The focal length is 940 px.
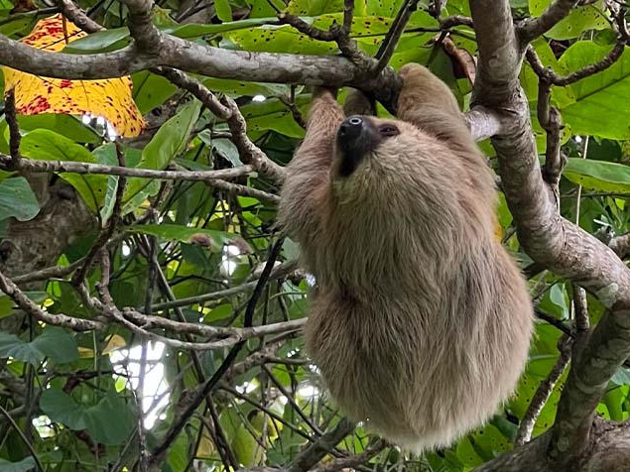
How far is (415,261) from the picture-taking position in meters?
3.01

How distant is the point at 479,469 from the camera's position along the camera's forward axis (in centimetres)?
318

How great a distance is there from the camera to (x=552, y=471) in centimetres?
299

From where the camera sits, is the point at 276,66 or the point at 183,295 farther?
the point at 183,295

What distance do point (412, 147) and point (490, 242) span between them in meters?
0.45

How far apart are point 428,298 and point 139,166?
3.39ft

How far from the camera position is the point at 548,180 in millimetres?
2909

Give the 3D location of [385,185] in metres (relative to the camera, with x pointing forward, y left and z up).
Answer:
(2.93, -0.22, 0.16)

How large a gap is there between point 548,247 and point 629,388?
1792 mm

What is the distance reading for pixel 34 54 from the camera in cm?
201

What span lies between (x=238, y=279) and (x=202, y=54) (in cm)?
258

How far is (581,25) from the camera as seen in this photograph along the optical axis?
9.38 ft

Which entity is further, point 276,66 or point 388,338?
point 388,338

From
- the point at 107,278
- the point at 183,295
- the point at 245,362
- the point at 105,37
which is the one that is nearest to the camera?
the point at 105,37

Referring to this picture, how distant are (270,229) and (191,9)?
3.85ft

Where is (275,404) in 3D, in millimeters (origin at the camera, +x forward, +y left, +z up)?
(6843, 289, -1227)

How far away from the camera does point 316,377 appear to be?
4.99 m

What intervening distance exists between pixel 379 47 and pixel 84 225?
189 centimetres

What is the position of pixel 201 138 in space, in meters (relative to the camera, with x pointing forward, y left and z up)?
(3.33, 0.40, 0.34)

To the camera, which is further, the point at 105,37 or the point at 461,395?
the point at 461,395

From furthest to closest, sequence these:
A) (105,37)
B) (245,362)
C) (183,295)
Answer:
(183,295)
(245,362)
(105,37)

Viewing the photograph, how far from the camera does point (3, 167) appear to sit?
7.74ft

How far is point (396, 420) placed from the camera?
3262 millimetres
